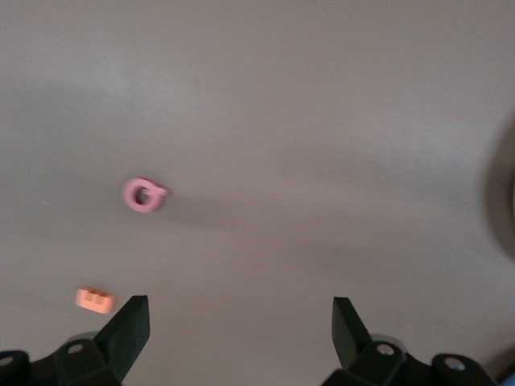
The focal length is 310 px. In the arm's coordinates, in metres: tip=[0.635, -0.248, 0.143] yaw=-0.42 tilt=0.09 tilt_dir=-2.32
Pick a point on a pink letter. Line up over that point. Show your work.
Pink letter: at (144, 195)
Going straight down, the gripper lands at: (254, 233)
Offset right in the image ≈ -0.106 m
Offset up in the image ≈ 0.039 m
Image right, in the arm's axes = (cos(yaw), sin(yaw)) = (cos(-0.42), sin(-0.42)) = (0.913, -0.408)
Image up, in the arm's axes = (-sin(yaw), cos(yaw)) = (0.408, 0.913)
Move = offset right * image right + offset up * image up = -0.106 * (0.913, -0.408) + 0.039 * (0.408, 0.913) = (-0.081, 0.079) m
New position = tip + move = (0.635, -0.248) + (-0.081, 0.079) = (0.554, -0.169) m
Length of the move = sqrt((-0.081)^2 + 0.079^2) = 0.113 m
Lined up to begin with (within 0.02 m)? 0.113 >= 0.02, so no
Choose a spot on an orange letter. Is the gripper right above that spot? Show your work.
Orange letter: at (96, 299)
Going straight down, the gripper lands at: (254, 233)
Offset right in the image ≈ -0.166 m
Offset up in the image ≈ -0.070 m
Image right, in the arm's axes = (cos(yaw), sin(yaw)) = (cos(-0.42), sin(-0.42)) = (0.913, -0.408)
Image up, in the arm's axes = (-sin(yaw), cos(yaw)) = (0.408, 0.913)
Move = offset right * image right + offset up * image up = -0.166 * (0.913, -0.408) + (-0.070) * (0.408, 0.913) = (-0.180, 0.004) m
New position = tip + move = (0.635, -0.248) + (-0.180, 0.004) = (0.455, -0.244) m
Length of the move = sqrt((-0.180)^2 + 0.004^2) = 0.180 m
Lined up (within 0.02 m)? 0.180 >= 0.02, so no
